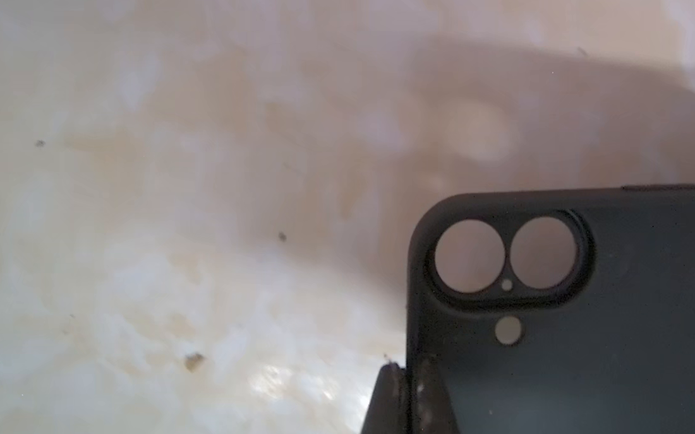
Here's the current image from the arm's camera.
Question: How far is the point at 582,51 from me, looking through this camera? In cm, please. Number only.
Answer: 11.2

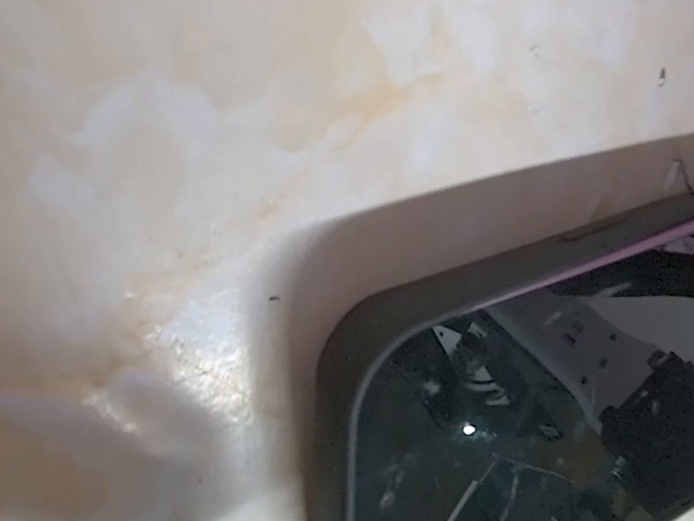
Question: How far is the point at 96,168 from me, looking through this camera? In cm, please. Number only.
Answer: 8.4

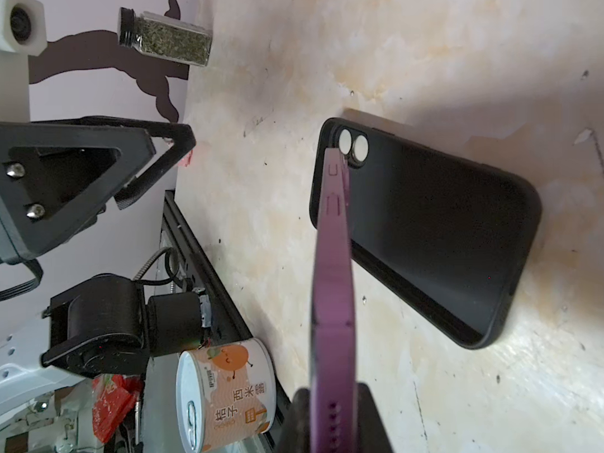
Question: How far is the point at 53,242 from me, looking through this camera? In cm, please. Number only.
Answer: 20.8

